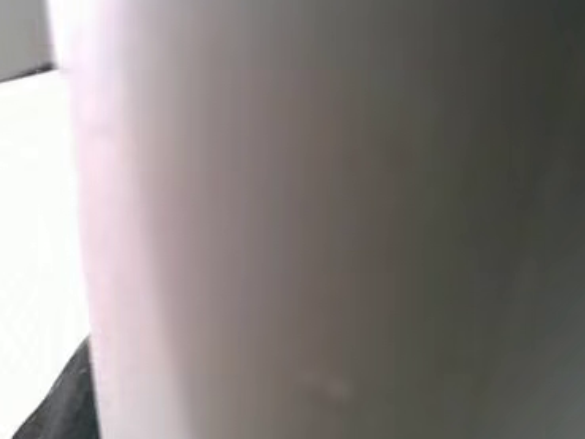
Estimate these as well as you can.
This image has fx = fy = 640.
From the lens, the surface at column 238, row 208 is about 46 mm away.
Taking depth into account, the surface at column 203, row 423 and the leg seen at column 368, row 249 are 20 mm apart.
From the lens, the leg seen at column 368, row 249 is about 45 mm away.
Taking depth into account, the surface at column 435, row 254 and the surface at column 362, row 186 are 7 mm apart.
